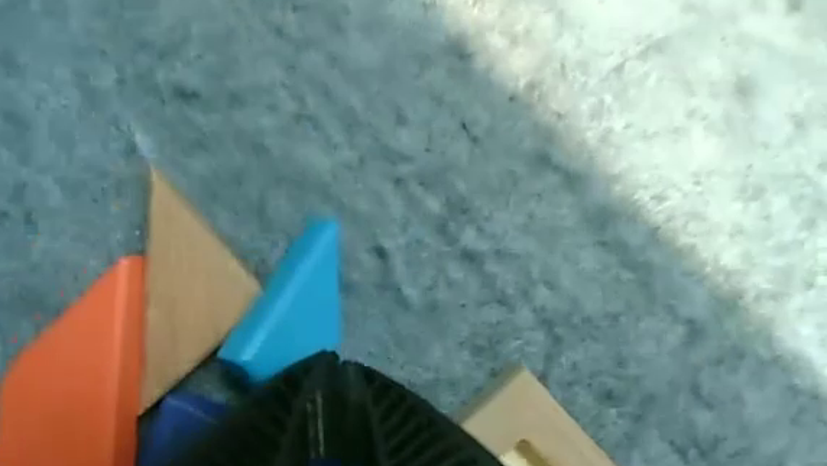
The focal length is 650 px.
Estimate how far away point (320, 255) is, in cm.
13.0
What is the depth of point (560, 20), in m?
0.130
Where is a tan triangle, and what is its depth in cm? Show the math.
Position in the image: (193, 285)
Edges: (145, 290), (255, 295)
Span in the image = √((255 − 145)² + (295 − 290)²) = 110 px
Actual span ≈ 2.1 cm
Depth = focal length × actual span / span in the image = 650 × 2.1 / 110 = 12.4 cm
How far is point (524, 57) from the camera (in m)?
0.131
